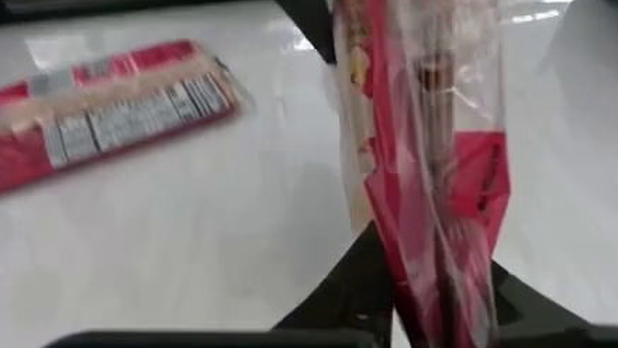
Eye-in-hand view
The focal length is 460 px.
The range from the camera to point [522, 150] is 0.259 metres.
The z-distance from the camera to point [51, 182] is 0.273 metres.
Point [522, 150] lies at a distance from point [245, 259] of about 0.169 metres.
